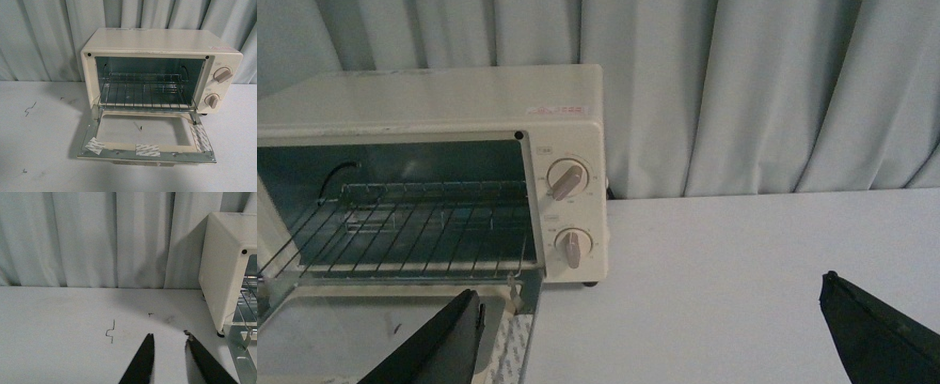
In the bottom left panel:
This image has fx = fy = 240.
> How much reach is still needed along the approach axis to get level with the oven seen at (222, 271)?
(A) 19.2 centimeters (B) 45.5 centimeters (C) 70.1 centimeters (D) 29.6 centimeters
D
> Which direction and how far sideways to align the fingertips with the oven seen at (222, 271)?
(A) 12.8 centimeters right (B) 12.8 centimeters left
A
